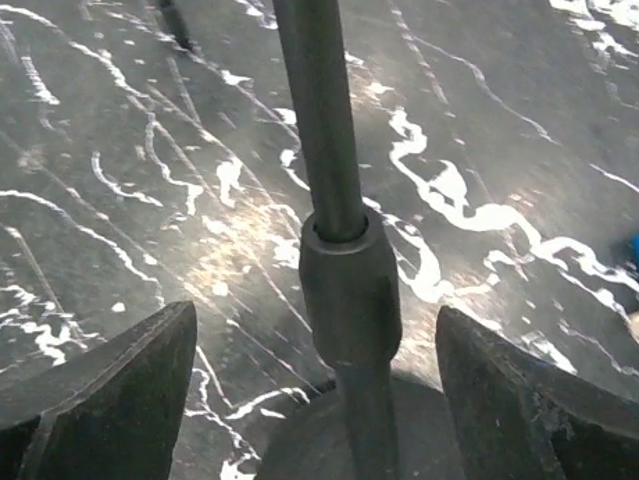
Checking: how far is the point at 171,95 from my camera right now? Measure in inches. 10.5 in
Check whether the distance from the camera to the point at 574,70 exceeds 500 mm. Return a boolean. False
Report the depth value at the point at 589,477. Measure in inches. 2.6 in
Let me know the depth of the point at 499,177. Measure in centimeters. 27.4 cm
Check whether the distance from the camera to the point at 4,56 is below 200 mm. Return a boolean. False
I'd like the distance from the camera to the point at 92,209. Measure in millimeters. 261 mm
